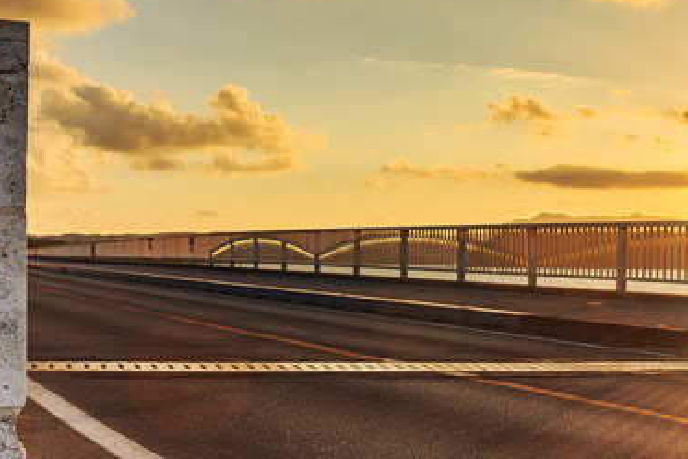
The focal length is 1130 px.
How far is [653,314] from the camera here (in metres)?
18.3

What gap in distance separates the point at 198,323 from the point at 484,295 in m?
7.87

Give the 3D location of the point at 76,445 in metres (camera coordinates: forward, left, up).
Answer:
(7.97, 1.86, -1.51)

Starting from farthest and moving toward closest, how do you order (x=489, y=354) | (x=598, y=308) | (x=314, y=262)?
(x=314, y=262), (x=598, y=308), (x=489, y=354)

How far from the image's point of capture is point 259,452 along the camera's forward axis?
300 inches

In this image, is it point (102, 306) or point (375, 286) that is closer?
point (102, 306)

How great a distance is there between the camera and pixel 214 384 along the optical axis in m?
11.0

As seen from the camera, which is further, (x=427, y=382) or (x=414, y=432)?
(x=427, y=382)

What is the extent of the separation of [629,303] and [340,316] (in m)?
5.50

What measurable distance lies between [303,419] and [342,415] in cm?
33

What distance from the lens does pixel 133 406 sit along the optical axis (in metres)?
9.76

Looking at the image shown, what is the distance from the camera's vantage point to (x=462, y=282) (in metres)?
27.8

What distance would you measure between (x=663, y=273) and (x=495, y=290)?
568 cm

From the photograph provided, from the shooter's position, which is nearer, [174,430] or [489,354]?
[174,430]

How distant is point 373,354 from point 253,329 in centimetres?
432

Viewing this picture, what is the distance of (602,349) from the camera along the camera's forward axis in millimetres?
14563

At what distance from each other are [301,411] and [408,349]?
5239mm

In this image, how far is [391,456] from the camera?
743cm

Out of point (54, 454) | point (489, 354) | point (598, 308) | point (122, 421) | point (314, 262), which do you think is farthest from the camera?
point (314, 262)

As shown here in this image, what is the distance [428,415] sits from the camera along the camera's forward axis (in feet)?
29.5

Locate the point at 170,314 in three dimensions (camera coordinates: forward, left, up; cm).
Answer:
(2117, 319, -158)

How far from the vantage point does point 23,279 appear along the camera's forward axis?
145 inches

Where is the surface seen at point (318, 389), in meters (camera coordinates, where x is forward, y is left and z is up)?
(10.54, 0.24, -1.50)
